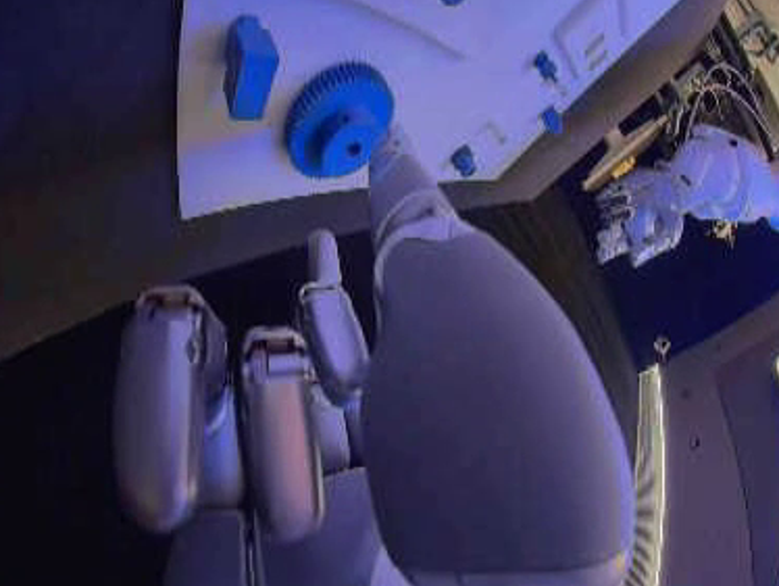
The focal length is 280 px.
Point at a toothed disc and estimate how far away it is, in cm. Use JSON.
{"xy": [338, 117], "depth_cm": 11.8}
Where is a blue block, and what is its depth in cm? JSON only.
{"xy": [253, 63], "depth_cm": 6.4}
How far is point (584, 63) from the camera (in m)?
0.193
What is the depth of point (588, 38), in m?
0.159
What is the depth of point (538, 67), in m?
0.175
